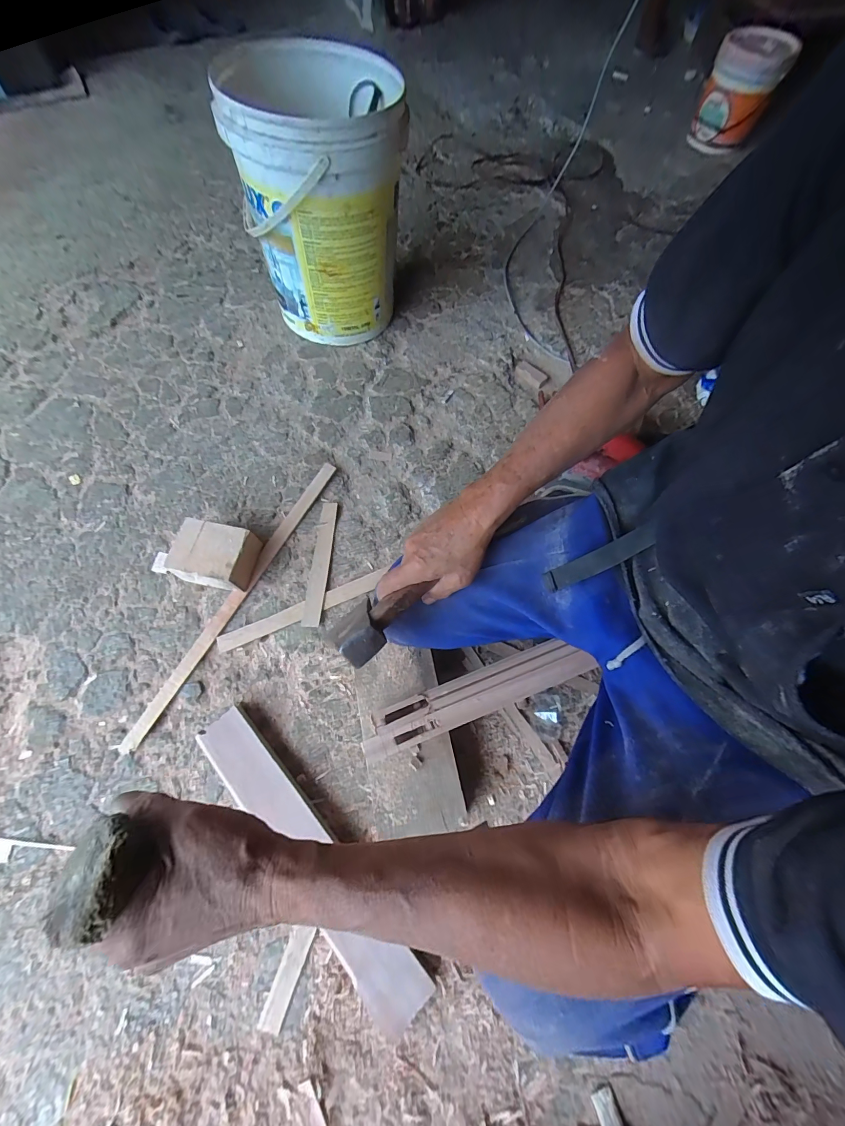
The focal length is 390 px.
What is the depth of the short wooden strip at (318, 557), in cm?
68.6
